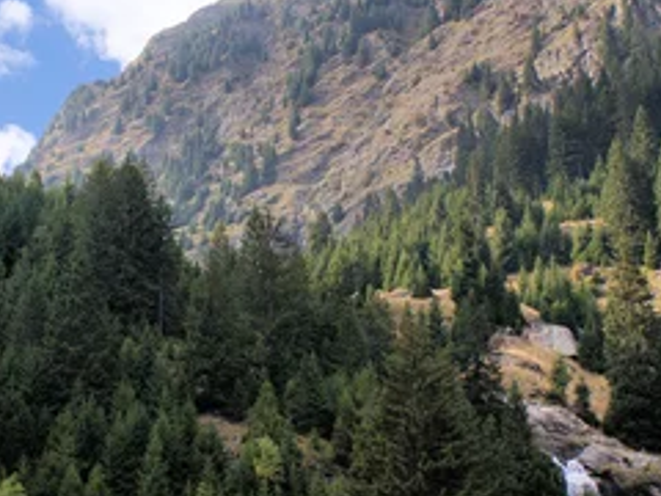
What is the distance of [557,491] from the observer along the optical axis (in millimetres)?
73498

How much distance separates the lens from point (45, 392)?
254 feet

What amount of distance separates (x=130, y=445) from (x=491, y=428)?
2658 centimetres

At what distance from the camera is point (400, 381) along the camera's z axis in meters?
61.6

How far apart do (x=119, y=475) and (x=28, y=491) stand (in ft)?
28.6

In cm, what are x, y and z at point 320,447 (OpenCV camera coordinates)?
(-84, 1565, 7945)

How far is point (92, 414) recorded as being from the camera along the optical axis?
233 feet

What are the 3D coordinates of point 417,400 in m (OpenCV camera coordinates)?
(4.97, 9.00, 60.11)

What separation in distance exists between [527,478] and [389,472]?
18396mm

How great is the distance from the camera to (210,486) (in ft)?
203

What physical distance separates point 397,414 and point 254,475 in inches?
488

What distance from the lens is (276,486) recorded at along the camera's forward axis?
6708cm

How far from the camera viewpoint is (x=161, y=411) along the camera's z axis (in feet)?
235

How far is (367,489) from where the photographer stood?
57148 millimetres

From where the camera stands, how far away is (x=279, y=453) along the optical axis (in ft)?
228

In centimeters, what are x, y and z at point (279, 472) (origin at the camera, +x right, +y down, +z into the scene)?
(-349, 1514, 6812)
